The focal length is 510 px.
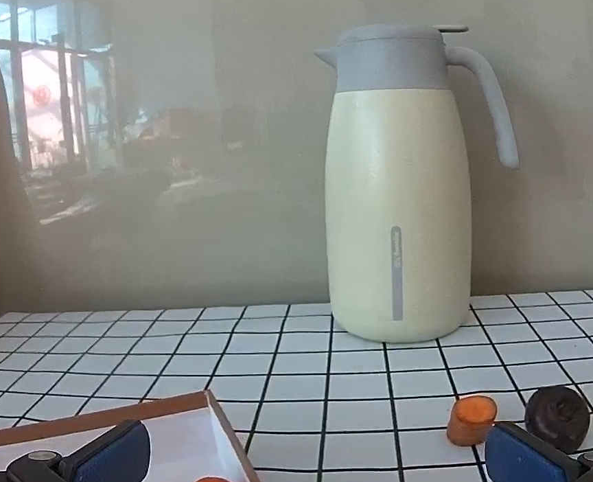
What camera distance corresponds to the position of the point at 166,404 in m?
0.277

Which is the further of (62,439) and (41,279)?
(41,279)

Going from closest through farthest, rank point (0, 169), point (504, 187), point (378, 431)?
1. point (378, 431)
2. point (504, 187)
3. point (0, 169)

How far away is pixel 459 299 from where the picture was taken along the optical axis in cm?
43.4

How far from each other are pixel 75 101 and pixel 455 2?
0.441 m

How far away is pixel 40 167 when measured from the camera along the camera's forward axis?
1.898 feet

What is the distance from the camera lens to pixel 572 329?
415mm

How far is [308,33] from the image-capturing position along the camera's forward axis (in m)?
0.515

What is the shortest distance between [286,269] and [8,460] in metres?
0.373

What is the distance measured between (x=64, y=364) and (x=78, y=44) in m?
0.367

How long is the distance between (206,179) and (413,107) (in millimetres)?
258

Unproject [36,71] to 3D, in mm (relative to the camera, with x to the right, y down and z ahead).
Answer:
(-320, -216, 553)

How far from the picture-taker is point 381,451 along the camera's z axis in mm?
287

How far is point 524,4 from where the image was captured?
0.480 metres

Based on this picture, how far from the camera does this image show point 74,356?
1.486 ft

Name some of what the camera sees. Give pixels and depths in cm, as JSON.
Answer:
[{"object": "box", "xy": [224, 432], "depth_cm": 25.2}]

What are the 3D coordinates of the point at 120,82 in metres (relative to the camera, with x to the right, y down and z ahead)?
(-0.201, -0.186, 0.547)

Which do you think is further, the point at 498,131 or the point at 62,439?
the point at 498,131
